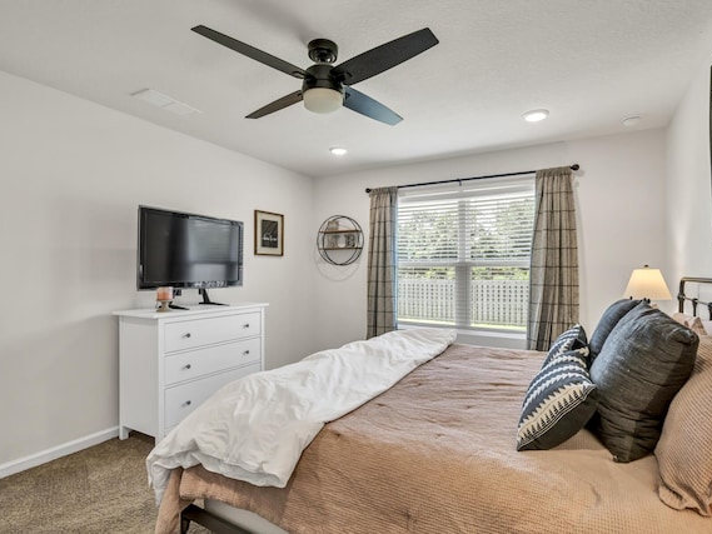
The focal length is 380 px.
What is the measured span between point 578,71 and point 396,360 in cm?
209

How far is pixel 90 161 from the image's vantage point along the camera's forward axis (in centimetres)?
288

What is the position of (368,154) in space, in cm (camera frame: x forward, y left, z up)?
(401, -14, 118)

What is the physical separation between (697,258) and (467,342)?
2089mm

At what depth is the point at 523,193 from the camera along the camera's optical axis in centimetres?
377

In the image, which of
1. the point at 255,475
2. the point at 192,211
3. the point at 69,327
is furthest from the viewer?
the point at 192,211

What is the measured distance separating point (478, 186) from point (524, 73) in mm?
1708

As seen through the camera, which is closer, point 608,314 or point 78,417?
point 608,314

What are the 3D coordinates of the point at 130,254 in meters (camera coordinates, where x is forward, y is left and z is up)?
(3.12, 1.79, 0.10)

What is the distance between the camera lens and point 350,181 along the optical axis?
474cm

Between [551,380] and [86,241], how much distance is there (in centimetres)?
312

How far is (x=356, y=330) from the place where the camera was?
4.66m

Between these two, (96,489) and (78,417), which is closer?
(96,489)

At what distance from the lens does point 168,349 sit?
2.76m

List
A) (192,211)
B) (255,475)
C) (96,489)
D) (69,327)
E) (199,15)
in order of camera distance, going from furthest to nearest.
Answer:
(192,211)
(69,327)
(96,489)
(199,15)
(255,475)

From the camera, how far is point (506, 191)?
384cm

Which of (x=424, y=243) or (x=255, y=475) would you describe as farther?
(x=424, y=243)

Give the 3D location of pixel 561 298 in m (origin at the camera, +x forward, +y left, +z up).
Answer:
(3.44, -1.88, -0.29)

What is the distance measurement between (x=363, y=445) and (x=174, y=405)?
79.7 inches

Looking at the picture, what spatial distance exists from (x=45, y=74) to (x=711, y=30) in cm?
380

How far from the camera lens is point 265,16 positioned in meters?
1.84

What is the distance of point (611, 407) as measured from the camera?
1.23 metres

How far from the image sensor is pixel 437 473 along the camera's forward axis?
1.17 m
